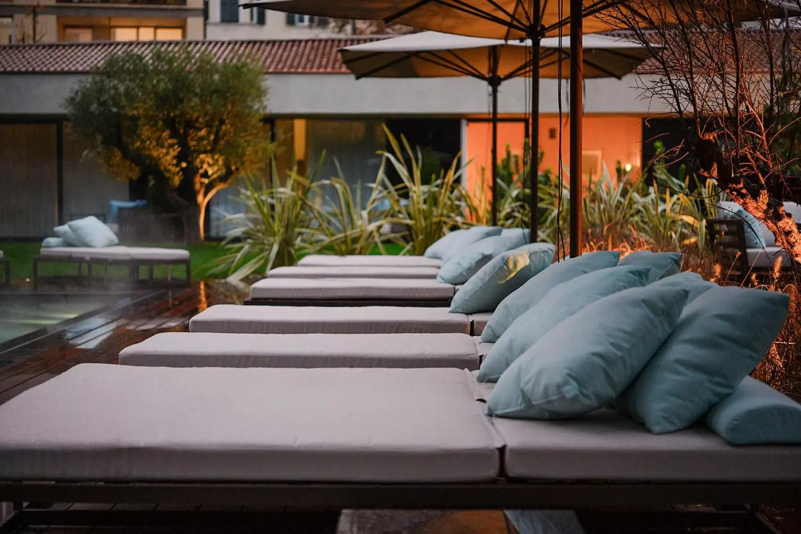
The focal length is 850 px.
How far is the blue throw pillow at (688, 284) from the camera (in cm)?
250.0
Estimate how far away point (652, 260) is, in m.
3.008
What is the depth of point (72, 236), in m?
7.406
